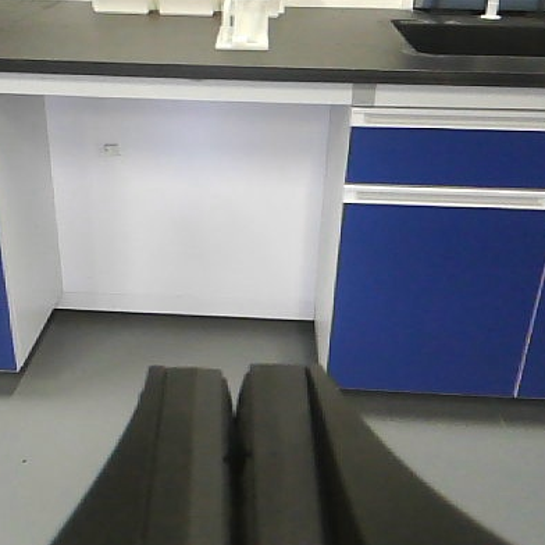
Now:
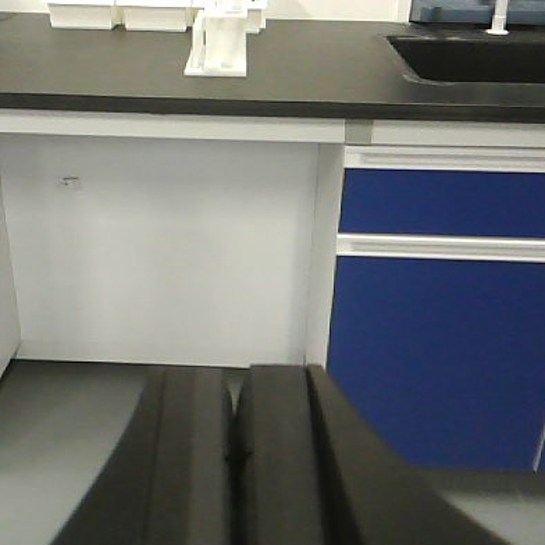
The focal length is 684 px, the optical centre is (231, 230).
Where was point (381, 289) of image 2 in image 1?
[382, 233]
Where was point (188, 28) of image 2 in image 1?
[215, 12]
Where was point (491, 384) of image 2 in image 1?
[477, 318]
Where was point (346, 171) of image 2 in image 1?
[353, 129]
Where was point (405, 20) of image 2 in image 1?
[409, 7]
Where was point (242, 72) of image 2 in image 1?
[264, 47]
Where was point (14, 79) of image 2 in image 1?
[72, 51]
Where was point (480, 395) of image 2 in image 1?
[468, 328]
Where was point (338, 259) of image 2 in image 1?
[345, 206]
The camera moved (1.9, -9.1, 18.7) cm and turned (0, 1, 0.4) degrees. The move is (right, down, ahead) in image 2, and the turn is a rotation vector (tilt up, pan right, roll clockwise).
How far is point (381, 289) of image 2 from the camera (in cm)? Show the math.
Match in image 1: (382, 233)
Lens distortion: small
Corrected for the turn = (382, 233) rotated by (0, -1, -0.4) degrees = (370, 232)
Parallax in y = 232 − 289 = -57 px
Pixels from centre = 232 − 230 = 2 px
Depth = (focal length × move down − pixels from centre × move ahead) / parallax = (684 × (-9.1) − 2 × 18.7) / (-57) = (-6224.4 − 37.4) / (-57) = -6261.8 / (-57) = 109.9 cm
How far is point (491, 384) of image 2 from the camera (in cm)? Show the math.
Match in image 1: (477, 318)
Lens distortion: small
Corrected for the turn = (477, 318) rotated by (0, -1, -0.4) degrees = (464, 316)
Parallax in y = 316 − 384 = -68 px
Pixels from centre = 316 − 230 = 86 px
Depth = (focal length × move down − pixels from centre × move ahead) / parallax = (684 × (-9.1) − 86 × 18.7) / (-68) = (-6224.4 − 1608.2) / (-68) = -7832.6 / (-68) = 115.2 cm
